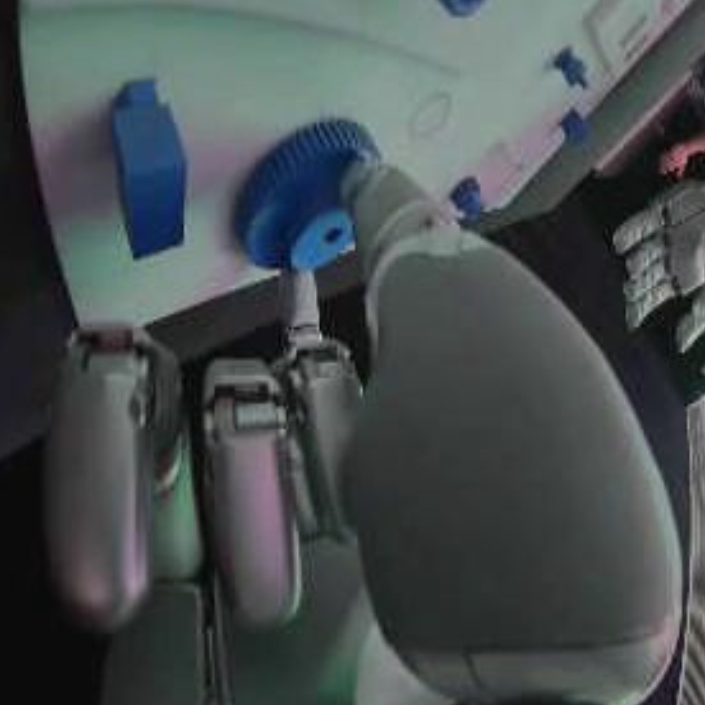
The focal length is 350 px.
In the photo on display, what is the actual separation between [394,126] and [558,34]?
103mm

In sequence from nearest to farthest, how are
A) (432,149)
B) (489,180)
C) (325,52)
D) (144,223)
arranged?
(144,223), (325,52), (432,149), (489,180)

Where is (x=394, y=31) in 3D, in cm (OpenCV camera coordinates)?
(1.1, -7.8, 8.6)

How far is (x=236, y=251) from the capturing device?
0.14m

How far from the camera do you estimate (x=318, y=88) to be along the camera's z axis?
0.09 metres

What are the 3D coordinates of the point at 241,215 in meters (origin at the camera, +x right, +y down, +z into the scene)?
(-0.040, -0.038, 0.114)

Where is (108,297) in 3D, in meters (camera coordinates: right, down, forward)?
(-0.088, -0.014, 0.107)

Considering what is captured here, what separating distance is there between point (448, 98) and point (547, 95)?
110mm

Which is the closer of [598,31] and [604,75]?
[598,31]

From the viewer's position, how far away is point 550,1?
0.10m

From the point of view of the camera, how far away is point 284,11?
0.07 metres

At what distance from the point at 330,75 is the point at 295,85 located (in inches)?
0.48

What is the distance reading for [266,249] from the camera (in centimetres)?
12.1

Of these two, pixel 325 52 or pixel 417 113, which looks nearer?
pixel 325 52

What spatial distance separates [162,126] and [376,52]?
0.07 meters

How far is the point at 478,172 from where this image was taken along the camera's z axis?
230mm

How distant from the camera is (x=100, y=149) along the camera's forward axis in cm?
6.5

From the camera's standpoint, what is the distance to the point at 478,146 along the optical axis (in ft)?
0.64

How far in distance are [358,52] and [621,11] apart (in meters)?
0.17

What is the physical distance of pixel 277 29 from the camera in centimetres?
6.9

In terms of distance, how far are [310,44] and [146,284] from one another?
89mm

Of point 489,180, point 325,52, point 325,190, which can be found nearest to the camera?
point 325,52

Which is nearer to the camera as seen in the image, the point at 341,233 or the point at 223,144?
the point at 223,144
